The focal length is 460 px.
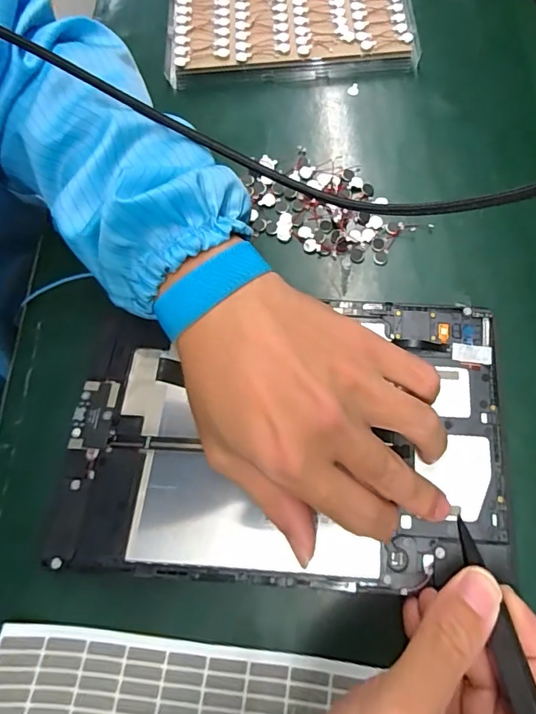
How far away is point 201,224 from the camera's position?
212mm

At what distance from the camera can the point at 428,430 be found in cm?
21.3

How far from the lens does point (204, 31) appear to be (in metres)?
0.354

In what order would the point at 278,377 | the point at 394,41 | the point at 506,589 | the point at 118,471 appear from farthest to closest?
the point at 394,41 → the point at 118,471 → the point at 506,589 → the point at 278,377

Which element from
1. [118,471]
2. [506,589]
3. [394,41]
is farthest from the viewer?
[394,41]

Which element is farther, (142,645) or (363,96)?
(363,96)

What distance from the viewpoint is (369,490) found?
21.4cm

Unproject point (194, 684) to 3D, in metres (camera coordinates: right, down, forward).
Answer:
(-0.030, 0.157, 0.289)

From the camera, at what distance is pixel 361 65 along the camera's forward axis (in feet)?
1.103

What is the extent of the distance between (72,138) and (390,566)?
0.886 feet

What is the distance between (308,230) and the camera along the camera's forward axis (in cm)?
32.1

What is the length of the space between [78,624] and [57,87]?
0.285m

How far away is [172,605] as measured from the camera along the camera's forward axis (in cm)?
29.8

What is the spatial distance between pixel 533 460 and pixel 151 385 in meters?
0.233

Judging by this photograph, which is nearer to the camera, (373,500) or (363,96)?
(373,500)

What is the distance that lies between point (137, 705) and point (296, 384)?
197 millimetres

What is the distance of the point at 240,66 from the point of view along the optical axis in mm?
345

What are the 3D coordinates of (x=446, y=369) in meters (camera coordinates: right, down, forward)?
(0.108, 0.004, 0.267)

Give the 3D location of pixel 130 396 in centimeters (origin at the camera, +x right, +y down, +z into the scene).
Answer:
(-7.4, 1.5, 29.5)

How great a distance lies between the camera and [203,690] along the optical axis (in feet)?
0.946

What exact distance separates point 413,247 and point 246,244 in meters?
0.147

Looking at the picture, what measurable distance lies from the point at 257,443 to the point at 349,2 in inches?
14.68
